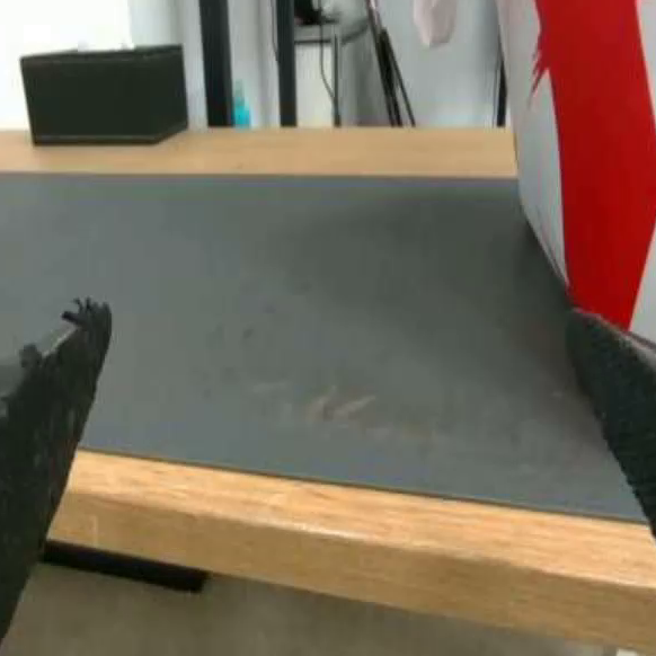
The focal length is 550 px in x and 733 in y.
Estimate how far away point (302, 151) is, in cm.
68.5
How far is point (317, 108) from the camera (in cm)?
187.6
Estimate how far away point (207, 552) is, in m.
0.229
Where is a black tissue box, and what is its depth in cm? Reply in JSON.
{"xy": [89, 98], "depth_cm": 77.1}
